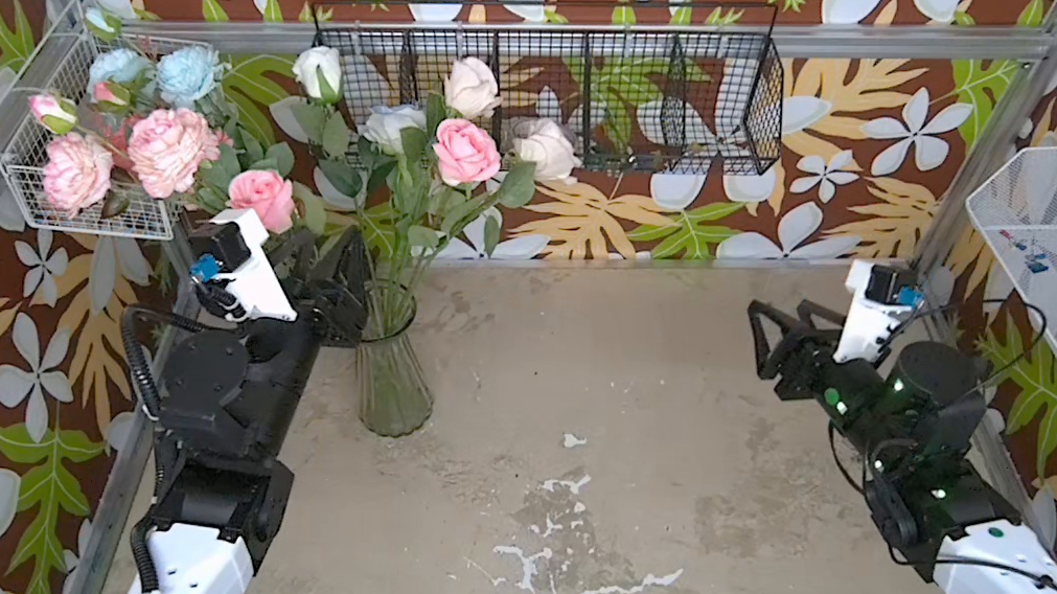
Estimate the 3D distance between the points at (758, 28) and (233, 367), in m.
0.76
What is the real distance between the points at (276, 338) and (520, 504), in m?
0.47
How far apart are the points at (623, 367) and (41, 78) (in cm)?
79.9
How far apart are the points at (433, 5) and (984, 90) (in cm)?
74.2
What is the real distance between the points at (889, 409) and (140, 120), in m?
0.66
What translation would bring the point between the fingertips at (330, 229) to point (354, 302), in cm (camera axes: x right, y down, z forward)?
2.7, 6.6, -2.7
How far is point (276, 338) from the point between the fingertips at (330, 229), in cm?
12.2
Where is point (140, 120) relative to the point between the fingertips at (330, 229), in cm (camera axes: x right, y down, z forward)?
-15.3, -8.7, -3.0
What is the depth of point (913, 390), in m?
0.58
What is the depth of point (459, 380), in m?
1.09
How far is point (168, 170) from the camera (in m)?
0.63
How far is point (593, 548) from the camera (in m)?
0.93
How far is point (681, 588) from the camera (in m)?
0.91
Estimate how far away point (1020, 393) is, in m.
1.05
